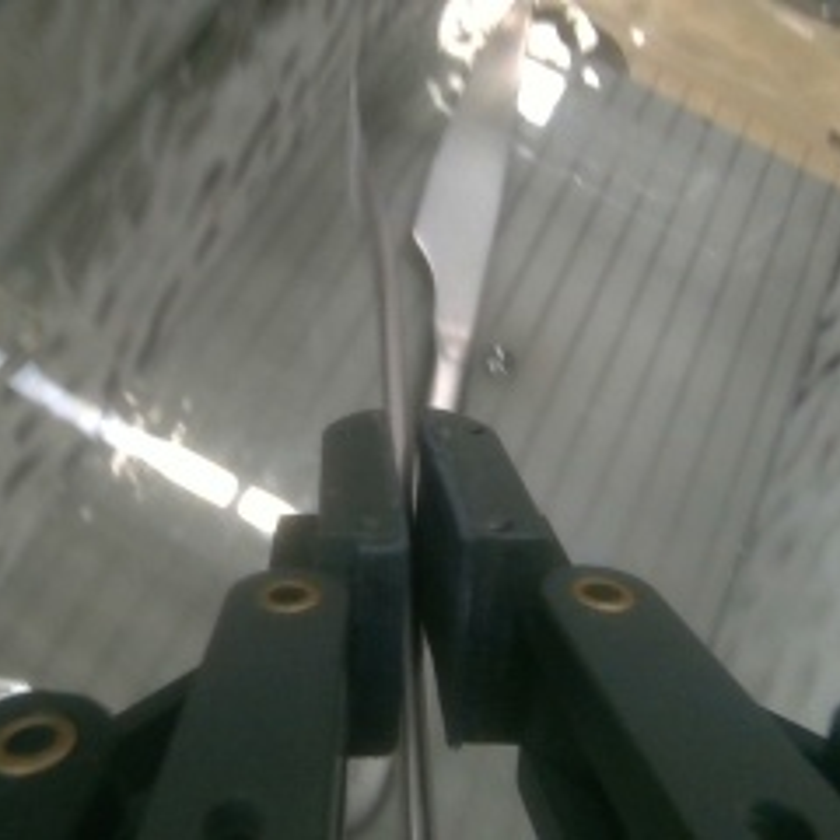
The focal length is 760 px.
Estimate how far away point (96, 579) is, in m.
0.164
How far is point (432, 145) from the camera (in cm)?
21.1
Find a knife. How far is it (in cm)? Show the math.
Position in the image: (467, 169)
Edges: (424, 193), (499, 209)
Size in the image = sqrt((499 - 424)^2 + (209 - 193)^2) = 77 px
True size: about 2.1 cm
Depth = focal length * true size / size in the image = 760 * 2.1 / 77 = 20.7 cm
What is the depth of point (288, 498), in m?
0.175
